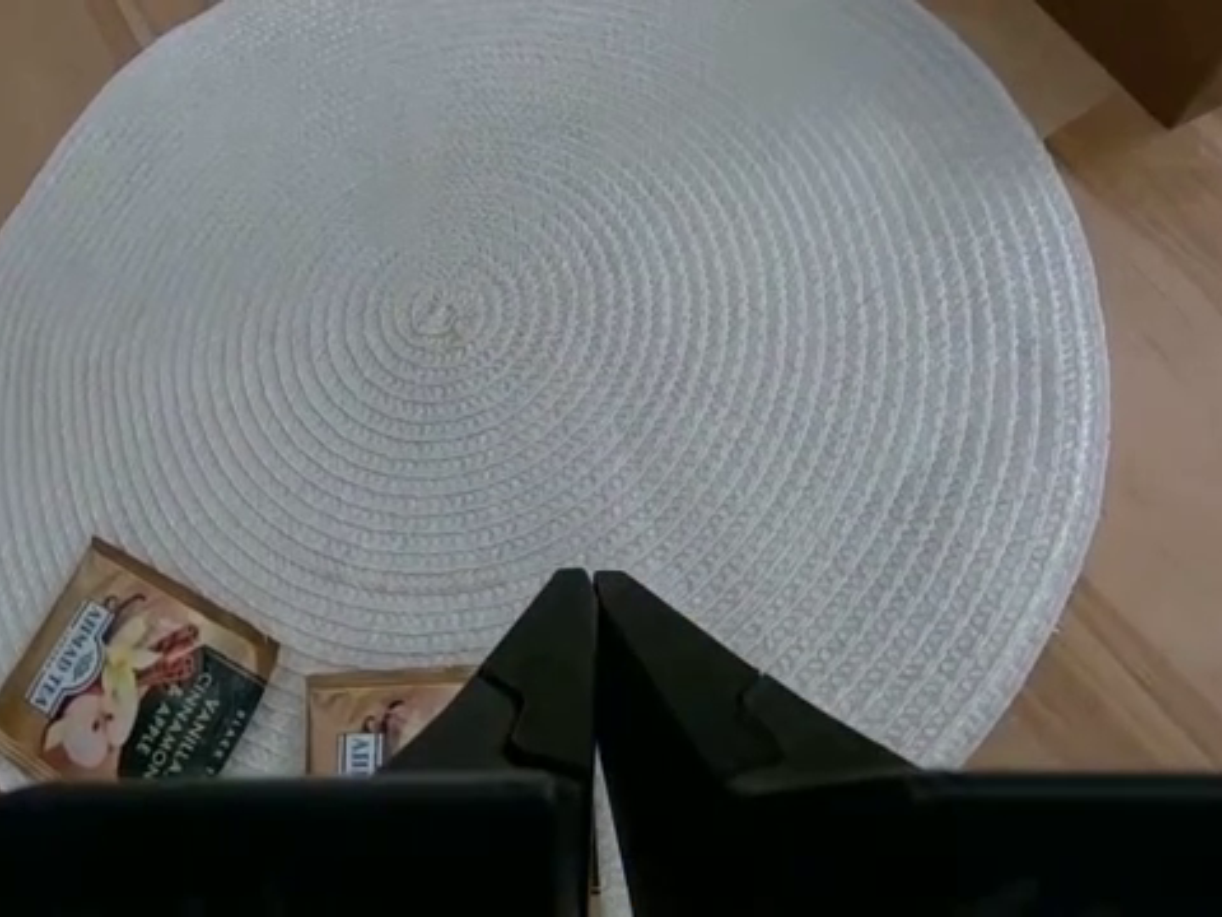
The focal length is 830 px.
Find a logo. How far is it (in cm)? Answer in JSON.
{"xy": [70, 671], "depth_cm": 23.2}
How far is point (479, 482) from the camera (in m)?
0.234
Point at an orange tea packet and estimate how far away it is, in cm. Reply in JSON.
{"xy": [128, 699], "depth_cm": 22.6}
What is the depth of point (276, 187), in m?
0.290
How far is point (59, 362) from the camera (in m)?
0.278
